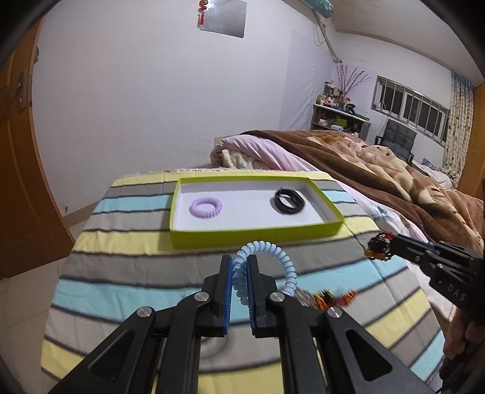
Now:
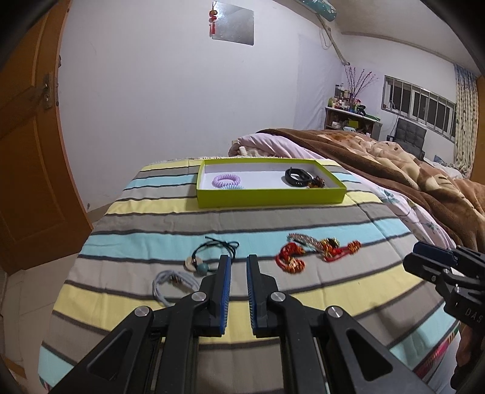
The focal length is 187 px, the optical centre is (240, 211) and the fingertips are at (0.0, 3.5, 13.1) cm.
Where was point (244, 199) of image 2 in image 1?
[227, 240]
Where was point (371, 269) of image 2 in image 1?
[366, 321]
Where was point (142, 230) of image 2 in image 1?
[111, 279]
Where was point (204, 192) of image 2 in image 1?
[178, 234]
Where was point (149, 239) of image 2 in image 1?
[120, 292]
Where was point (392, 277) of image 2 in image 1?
[386, 326]
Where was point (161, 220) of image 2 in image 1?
[131, 266]
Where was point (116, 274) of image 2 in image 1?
[92, 335]
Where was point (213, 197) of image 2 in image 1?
[190, 239]
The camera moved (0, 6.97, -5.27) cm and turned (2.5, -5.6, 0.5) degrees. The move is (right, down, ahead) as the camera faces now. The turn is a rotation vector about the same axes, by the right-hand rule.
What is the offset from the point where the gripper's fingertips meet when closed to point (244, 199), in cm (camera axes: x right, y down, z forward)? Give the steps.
Same point in image 1: (227, 240)
Lens distortion: small
With the camera's turn undone = (227, 240) rotated by (-2.5, 5.6, -0.5) degrees = (246, 248)
Disparity in y = 248 − 199 = 49 px
Pixels from centre = 248 − 211 = 37 px
Depth = (focal length × move down − pixels from centre × move ahead) ÷ disparity = (187 × 6.97 − 37 × (-5.27)) ÷ 49 = (1303.39 − (-194.99)) ÷ 49 = 1498.38 ÷ 49 = 30.6 cm
Right of the camera = (x − centre x) × depth ÷ focal length = (244 − 240) × 30.6 ÷ 187 = 0.7 cm
Down from the camera = (y − centre y) × depth ÷ focal length = (199 − 211) × 30.6 ÷ 187 = -2.0 cm
Offset = (right, down, depth) − fingertips = (0.7, -2.0, 30.6) − (0.0, 3.5, 13.1) = (0.7, -5.5, 17.5) cm
Between the fingers? no
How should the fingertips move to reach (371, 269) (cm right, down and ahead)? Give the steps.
Same point in image 1: (366, 321)
Lens distortion: too large to triangulate
Estimated depth ≈ 20.1 cm
Right of the camera ≈ 18.1 cm
Down from the camera ≈ 8.0 cm
Offset = (right, down, depth) − fingertips = (18.1, 8.0, 20.1) − (0.0, 3.5, 13.1) = (18.1, 4.5, 7.0) cm
Between the fingers? no
